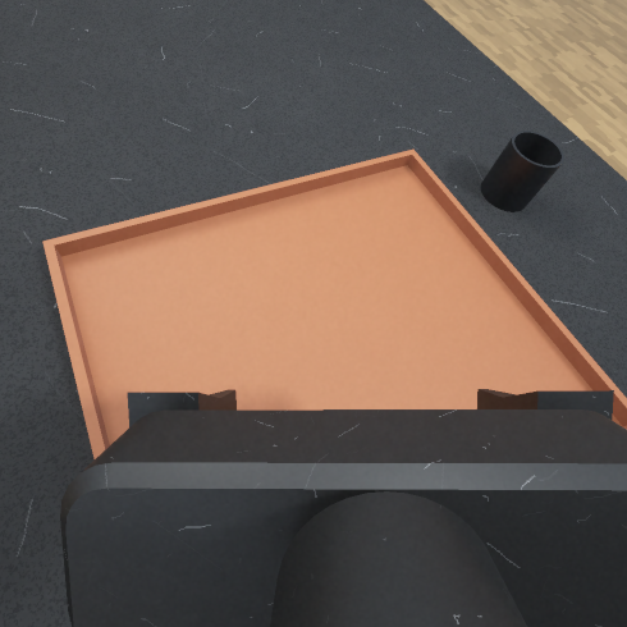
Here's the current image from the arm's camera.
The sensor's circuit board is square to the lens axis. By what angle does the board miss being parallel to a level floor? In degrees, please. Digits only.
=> 29
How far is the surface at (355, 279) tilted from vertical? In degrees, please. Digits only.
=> 90
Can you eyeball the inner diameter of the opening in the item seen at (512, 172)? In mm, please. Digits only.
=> 41
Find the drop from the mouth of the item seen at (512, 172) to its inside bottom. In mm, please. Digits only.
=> 52
